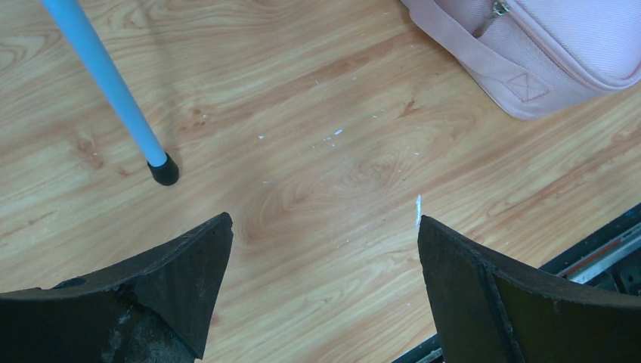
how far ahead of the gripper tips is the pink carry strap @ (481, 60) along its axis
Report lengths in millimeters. 185 millimeters
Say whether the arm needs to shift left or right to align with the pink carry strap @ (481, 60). right
